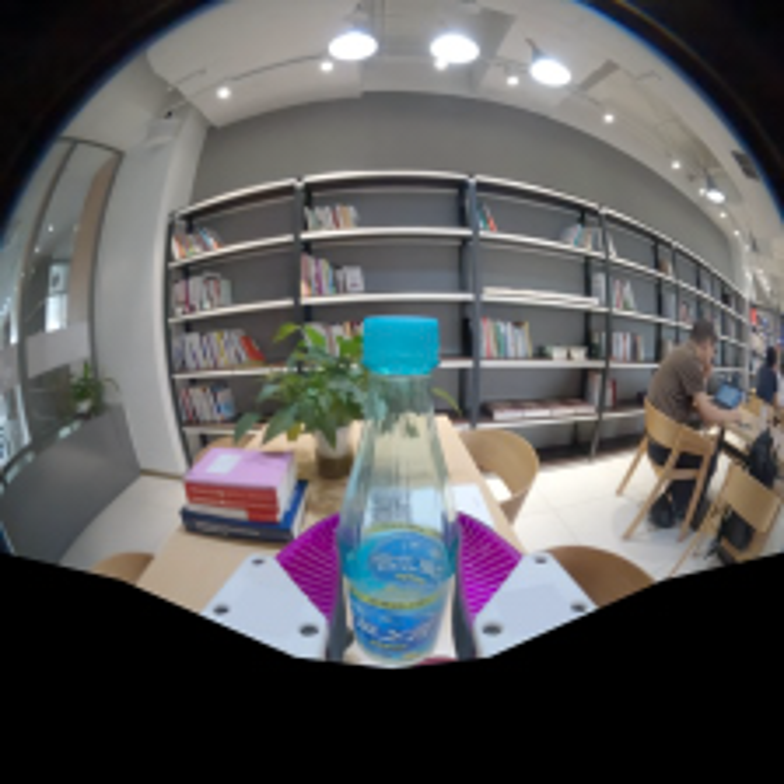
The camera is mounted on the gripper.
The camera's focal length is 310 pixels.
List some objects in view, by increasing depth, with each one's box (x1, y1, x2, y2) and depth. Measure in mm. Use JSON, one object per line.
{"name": "wooden chair", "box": [546, 546, 654, 606], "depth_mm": 381}
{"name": "dark blue book", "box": [182, 480, 308, 542], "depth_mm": 459}
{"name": "red book", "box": [186, 504, 284, 525], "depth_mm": 468}
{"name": "red book", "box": [186, 448, 298, 511], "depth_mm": 471}
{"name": "green potted plant", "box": [234, 322, 368, 480], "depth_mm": 584}
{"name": "wooden chair", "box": [462, 430, 539, 525], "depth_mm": 978}
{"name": "red book", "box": [242, 336, 266, 360], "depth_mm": 1915}
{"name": "gray bookshelf", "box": [164, 172, 749, 458], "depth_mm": 1954}

